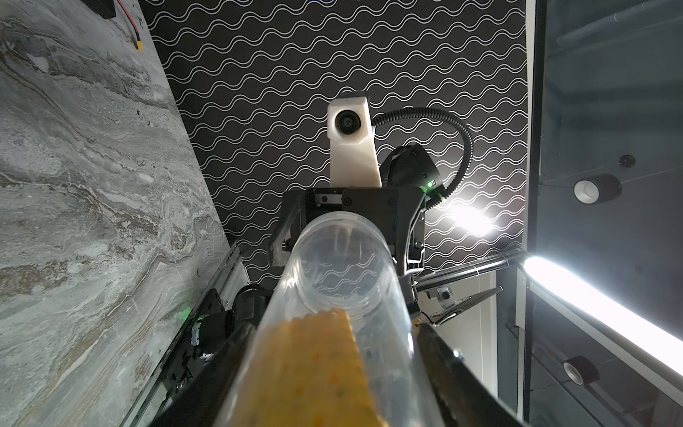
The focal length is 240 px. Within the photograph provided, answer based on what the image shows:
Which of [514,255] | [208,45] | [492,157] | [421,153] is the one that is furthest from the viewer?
[514,255]

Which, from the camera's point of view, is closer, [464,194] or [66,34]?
[66,34]

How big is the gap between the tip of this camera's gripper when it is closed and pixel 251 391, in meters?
0.04

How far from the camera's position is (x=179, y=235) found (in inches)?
18.60

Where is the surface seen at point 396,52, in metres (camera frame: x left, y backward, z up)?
(-0.155, -0.620, 0.364)

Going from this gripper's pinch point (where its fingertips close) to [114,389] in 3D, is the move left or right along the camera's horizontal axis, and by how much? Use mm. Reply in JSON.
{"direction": "left", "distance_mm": 268}

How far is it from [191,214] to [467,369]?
0.58m

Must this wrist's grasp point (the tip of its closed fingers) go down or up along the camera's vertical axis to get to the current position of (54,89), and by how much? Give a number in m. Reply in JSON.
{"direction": "up", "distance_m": 0.179}

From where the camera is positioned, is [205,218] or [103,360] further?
[205,218]

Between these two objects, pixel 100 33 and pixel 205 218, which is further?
pixel 205 218

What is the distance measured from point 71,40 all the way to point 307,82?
0.42m

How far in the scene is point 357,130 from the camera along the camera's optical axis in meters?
0.21

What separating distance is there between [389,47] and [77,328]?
2.453ft

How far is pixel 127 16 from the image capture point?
0.44 metres

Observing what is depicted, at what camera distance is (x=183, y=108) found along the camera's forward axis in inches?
24.07

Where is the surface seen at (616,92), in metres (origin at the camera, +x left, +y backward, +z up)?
(-1.954, -1.660, 0.713)

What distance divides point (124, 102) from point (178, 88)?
22.6 cm

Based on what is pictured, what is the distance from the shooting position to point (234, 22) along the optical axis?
577 millimetres

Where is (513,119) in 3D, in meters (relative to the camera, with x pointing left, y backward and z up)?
(-0.509, -0.687, 0.223)

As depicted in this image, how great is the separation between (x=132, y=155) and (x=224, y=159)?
0.855 feet

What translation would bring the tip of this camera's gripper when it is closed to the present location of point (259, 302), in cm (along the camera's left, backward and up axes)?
(14.0, -33.9, -11.9)

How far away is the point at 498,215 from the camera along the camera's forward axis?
762mm

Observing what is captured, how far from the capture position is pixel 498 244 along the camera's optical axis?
2.592ft

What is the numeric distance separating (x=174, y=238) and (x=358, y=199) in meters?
0.41

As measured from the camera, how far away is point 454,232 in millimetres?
763

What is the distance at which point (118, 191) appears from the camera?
0.35m

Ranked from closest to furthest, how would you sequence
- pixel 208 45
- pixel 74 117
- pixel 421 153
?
pixel 421 153, pixel 74 117, pixel 208 45
